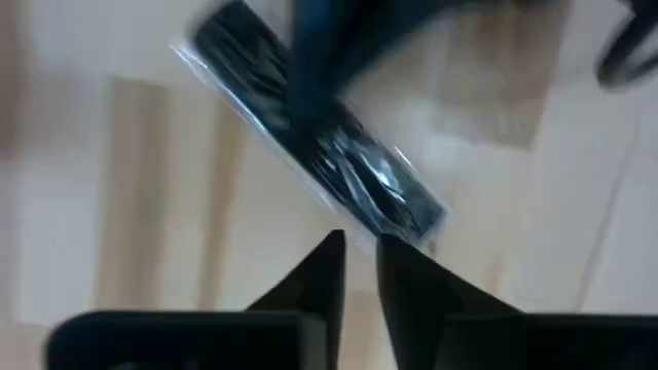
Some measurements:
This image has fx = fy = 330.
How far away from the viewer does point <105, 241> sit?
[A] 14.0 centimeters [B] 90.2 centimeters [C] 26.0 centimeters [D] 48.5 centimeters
A
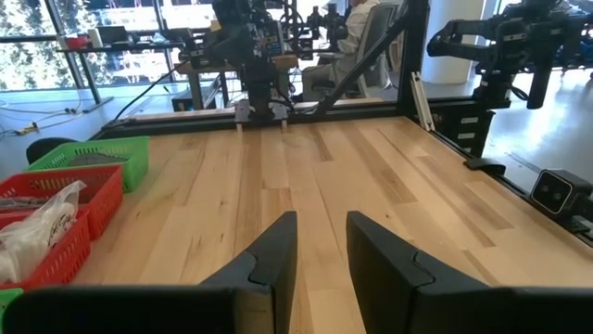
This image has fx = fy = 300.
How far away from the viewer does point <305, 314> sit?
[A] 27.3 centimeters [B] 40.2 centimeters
A
